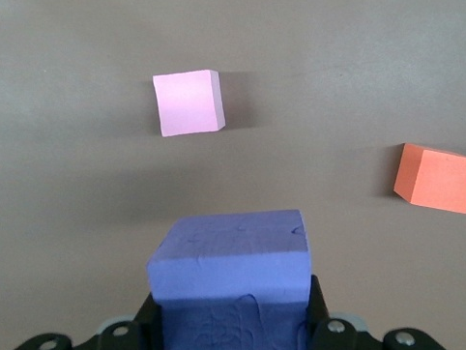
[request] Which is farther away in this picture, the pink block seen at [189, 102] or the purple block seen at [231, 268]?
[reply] The pink block.
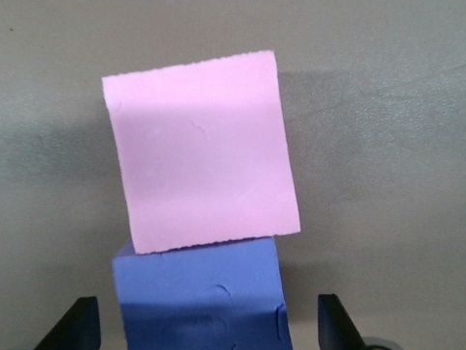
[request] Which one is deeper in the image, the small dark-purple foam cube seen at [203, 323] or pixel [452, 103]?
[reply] Pixel [452, 103].
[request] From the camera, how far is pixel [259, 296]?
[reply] 12.8 cm.
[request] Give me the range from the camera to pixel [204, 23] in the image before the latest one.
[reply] 42.1 cm.
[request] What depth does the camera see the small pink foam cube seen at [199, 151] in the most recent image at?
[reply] 12.1 cm.
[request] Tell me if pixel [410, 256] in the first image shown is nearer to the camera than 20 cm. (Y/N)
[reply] N.
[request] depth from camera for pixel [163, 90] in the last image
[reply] 12.1 cm.
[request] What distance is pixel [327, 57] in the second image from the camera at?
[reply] 17.8 cm.
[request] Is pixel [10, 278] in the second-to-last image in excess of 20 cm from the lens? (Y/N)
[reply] Y.
